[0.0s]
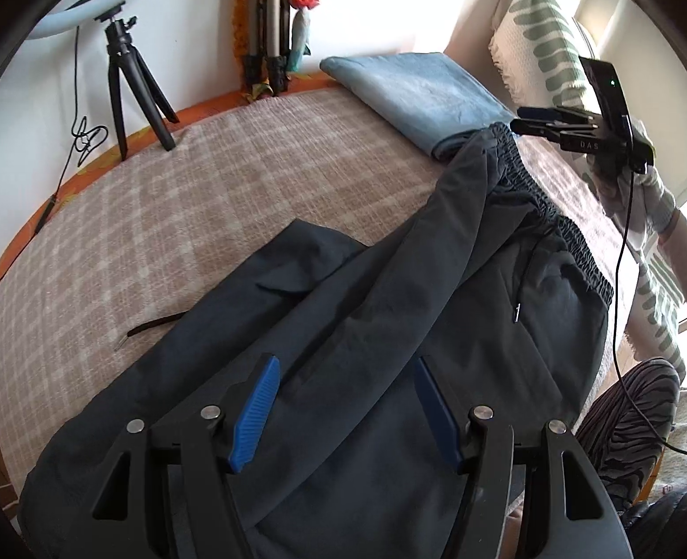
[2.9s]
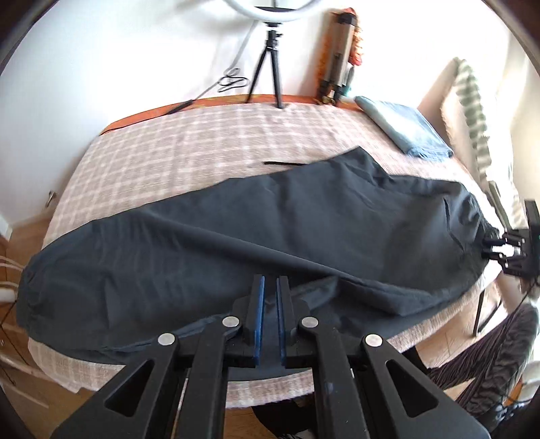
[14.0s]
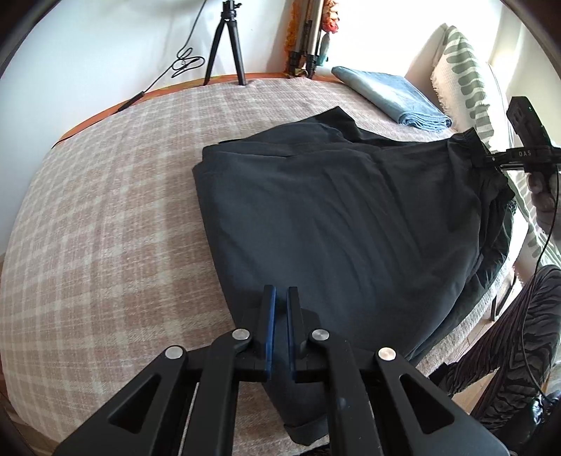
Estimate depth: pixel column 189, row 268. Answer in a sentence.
The z-distance from the camera to pixel column 189, row 268 is 15.1 centimeters.
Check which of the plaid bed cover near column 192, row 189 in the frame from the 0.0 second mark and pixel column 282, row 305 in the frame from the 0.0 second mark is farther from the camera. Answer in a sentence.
In terms of distance to the camera, between the plaid bed cover near column 192, row 189 in the frame from the 0.0 second mark and pixel column 282, row 305 in the frame from the 0.0 second mark the larger belongs to the plaid bed cover near column 192, row 189 in the frame from the 0.0 second mark.
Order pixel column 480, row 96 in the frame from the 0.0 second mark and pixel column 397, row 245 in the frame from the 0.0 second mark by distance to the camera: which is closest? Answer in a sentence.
Measured from the camera, the closer of pixel column 480, row 96 in the frame from the 0.0 second mark and pixel column 397, row 245 in the frame from the 0.0 second mark is pixel column 397, row 245 in the frame from the 0.0 second mark.
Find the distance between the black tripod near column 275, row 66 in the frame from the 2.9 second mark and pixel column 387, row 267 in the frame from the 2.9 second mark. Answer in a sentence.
As the crow flies, the black tripod near column 275, row 66 in the frame from the 2.9 second mark to pixel column 387, row 267 in the frame from the 2.9 second mark is 45.2 centimeters.
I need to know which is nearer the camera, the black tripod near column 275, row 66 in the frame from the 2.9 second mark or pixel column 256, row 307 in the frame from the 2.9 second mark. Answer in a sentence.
Of pixel column 256, row 307 in the frame from the 2.9 second mark and the black tripod near column 275, row 66 in the frame from the 2.9 second mark, the one nearer the lens is pixel column 256, row 307 in the frame from the 2.9 second mark.
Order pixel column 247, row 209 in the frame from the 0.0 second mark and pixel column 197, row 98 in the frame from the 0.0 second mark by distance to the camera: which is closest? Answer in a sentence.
Between pixel column 247, row 209 in the frame from the 0.0 second mark and pixel column 197, row 98 in the frame from the 0.0 second mark, the one that comes first in depth is pixel column 247, row 209 in the frame from the 0.0 second mark.
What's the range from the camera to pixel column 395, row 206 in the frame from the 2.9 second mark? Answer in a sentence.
Pixel column 395, row 206 in the frame from the 2.9 second mark appears at a camera distance of 28.0 centimeters.
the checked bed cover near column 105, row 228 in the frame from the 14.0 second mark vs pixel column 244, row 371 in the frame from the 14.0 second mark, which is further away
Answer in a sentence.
Between the checked bed cover near column 105, row 228 in the frame from the 14.0 second mark and pixel column 244, row 371 in the frame from the 14.0 second mark, the more distant from the lens is the checked bed cover near column 105, row 228 in the frame from the 14.0 second mark.
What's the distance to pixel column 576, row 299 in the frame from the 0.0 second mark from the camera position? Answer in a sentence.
Pixel column 576, row 299 in the frame from the 0.0 second mark is at a depth of 22.0 centimeters.
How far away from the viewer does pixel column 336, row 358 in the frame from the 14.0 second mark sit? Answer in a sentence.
The scene depth at pixel column 336, row 358 in the frame from the 14.0 second mark is 6.1 centimeters.
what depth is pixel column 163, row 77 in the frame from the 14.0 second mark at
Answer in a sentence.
The range from the camera to pixel column 163, row 77 in the frame from the 14.0 second mark is 34.9 centimeters.
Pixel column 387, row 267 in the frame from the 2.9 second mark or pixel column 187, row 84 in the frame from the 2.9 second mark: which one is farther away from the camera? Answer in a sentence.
Of pixel column 387, row 267 in the frame from the 2.9 second mark and pixel column 187, row 84 in the frame from the 2.9 second mark, the one farther from the camera is pixel column 187, row 84 in the frame from the 2.9 second mark.
